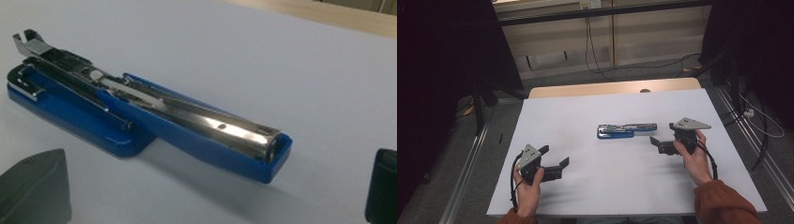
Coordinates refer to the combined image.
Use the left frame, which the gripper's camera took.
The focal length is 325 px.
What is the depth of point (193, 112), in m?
0.168
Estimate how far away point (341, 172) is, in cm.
17.8
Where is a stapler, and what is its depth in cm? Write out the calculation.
Location: (140, 108)
Endpoints: (125, 156), (155, 83)
Apparent span = √((155 - 125)² + (156 - 83)²) = 79 px
Physical span ≈ 4.7 cm
Depth = focal length × physical span / apparent span = 325 × 4.7 / 79 = 19.3 cm
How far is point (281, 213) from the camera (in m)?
0.162
